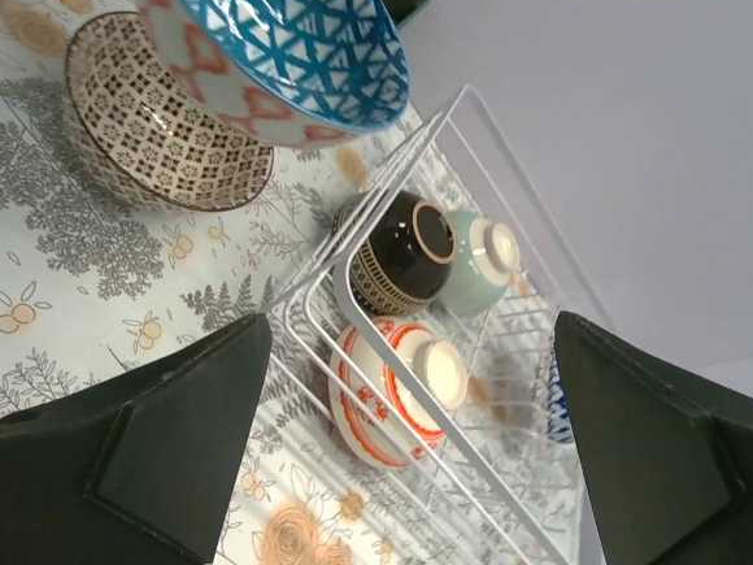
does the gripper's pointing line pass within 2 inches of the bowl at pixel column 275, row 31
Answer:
no
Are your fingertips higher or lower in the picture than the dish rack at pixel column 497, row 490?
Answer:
higher
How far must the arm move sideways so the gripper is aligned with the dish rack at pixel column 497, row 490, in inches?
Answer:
2.0 inches right
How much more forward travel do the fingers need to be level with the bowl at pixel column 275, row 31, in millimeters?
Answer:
155 millimeters
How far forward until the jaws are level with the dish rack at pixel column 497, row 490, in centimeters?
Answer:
0.8 centimeters
